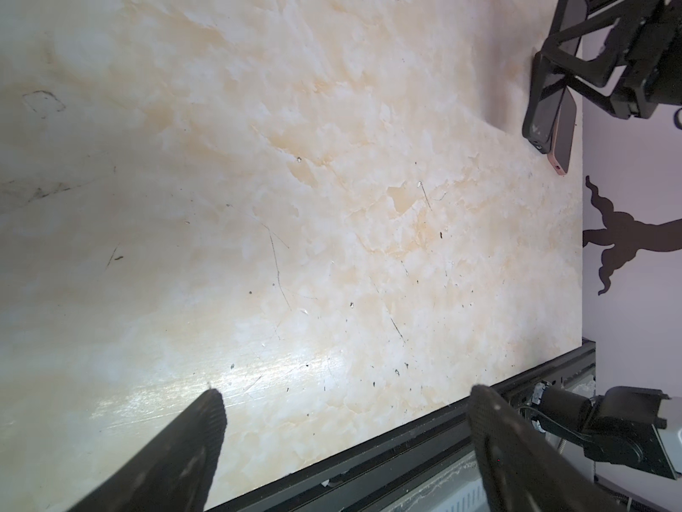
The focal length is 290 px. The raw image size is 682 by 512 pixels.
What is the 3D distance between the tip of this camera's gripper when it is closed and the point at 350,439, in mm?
195

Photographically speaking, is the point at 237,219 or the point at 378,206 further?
the point at 378,206

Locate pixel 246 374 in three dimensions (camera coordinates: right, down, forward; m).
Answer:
(-0.067, 0.078, 0.207)

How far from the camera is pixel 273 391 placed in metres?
0.219

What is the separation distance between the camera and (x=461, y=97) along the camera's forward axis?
34.9 cm

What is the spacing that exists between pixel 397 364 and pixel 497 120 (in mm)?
345

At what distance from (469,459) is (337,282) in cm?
28.1

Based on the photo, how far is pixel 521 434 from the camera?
0.236ft

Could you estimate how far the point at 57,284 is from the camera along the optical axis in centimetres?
15.1

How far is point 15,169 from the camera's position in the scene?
0.463ft

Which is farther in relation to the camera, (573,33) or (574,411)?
(574,411)

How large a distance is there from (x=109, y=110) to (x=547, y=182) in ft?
1.974

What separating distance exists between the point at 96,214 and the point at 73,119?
0.048 metres

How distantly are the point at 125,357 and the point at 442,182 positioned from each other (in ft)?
1.053

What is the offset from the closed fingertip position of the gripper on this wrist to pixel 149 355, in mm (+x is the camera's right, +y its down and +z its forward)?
(-115, 8, 78)

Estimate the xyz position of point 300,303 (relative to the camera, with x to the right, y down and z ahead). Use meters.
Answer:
(-0.032, 0.035, 0.230)

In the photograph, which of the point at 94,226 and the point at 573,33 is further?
the point at 573,33

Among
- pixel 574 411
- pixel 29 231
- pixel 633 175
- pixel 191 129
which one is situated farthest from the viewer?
pixel 633 175

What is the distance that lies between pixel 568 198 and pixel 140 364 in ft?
2.319

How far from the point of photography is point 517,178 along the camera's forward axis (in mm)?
432

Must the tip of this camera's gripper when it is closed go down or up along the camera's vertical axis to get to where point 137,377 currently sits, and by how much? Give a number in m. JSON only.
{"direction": "down", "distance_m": 0.019}

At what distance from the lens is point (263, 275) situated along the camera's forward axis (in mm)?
212

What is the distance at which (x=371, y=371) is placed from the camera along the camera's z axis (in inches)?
10.75

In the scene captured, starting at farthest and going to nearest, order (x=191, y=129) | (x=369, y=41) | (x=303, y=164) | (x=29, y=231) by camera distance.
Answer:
1. (x=369, y=41)
2. (x=303, y=164)
3. (x=191, y=129)
4. (x=29, y=231)

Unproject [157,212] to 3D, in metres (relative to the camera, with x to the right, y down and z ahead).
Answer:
(-0.111, -0.025, 0.174)

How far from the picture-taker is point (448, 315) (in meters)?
0.339

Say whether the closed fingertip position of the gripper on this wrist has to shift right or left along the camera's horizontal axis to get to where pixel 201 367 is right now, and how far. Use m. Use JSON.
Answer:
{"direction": "left", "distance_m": 0.091}
